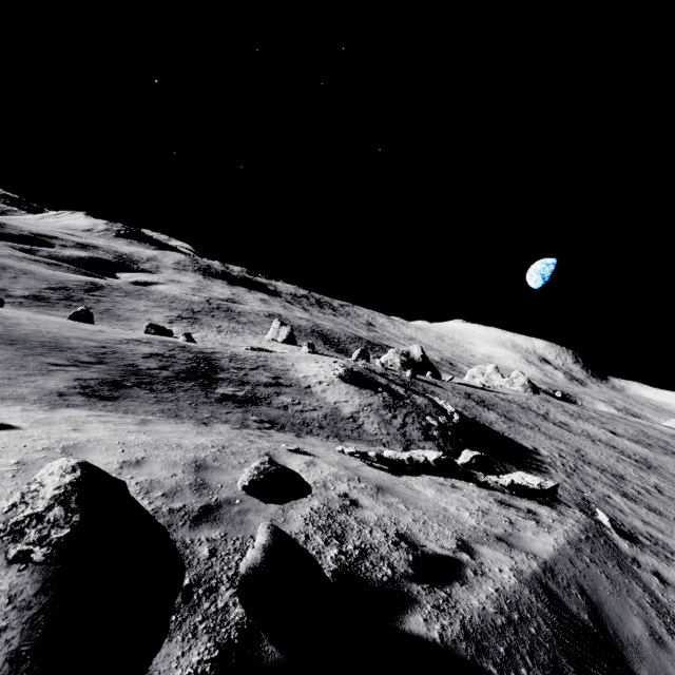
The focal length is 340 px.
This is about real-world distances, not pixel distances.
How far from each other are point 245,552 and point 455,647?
8.32 feet

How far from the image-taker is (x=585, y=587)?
17.6 ft

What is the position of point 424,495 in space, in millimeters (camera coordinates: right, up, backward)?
(2220, -4022, -8609)

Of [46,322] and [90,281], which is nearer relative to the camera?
[46,322]

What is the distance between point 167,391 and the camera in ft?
46.3

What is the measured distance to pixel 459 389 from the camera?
5938 cm

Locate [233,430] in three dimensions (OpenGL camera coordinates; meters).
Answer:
(-3.45, -3.10, -11.20)

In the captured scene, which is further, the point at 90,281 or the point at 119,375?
the point at 90,281

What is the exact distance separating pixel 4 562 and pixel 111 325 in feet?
187

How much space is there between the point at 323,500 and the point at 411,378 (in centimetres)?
4853

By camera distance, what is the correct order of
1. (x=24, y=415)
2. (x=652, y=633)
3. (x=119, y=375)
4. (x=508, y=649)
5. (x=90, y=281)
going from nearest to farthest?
1. (x=508, y=649)
2. (x=652, y=633)
3. (x=24, y=415)
4. (x=119, y=375)
5. (x=90, y=281)

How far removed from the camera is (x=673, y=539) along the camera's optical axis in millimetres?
22625

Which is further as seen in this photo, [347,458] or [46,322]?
[46,322]

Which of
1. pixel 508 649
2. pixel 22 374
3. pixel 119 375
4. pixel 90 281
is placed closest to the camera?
pixel 508 649

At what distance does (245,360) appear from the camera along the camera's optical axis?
2817 cm

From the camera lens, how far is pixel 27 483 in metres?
2.78

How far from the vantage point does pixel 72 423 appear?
743cm

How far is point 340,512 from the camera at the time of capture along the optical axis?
603cm

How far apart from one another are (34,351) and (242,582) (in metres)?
15.7

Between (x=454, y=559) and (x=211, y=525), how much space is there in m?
3.61

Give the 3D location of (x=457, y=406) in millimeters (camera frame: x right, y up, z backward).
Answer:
(15440, -8910, -43531)

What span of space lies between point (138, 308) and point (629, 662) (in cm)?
7386

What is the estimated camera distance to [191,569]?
371 centimetres
